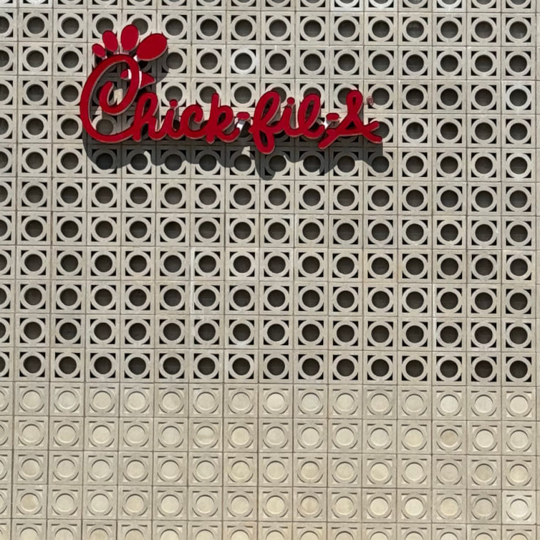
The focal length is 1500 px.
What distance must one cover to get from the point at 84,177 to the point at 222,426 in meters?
3.82

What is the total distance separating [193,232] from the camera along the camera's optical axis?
796 inches

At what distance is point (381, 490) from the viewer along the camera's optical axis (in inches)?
780

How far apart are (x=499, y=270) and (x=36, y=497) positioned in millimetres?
6839

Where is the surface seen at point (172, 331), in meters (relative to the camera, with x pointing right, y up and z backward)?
(-1.29, -0.81, -20.26)

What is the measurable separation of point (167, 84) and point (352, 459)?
559 centimetres

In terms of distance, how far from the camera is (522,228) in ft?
64.8

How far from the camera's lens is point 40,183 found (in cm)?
2045

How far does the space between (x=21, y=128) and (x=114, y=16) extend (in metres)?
1.97

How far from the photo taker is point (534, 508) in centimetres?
1956

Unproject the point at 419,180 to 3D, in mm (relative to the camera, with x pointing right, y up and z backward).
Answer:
(1988, 1197, -19907)

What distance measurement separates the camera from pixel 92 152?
20414mm

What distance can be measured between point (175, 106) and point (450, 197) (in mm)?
3878

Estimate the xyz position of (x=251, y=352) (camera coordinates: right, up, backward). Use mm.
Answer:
(-248, -1089, -20104)

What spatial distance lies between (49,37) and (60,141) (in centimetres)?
142

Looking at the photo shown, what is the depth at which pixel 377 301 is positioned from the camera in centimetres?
1994

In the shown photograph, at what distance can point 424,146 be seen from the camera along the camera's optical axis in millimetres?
19914

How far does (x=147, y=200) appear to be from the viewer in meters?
20.3
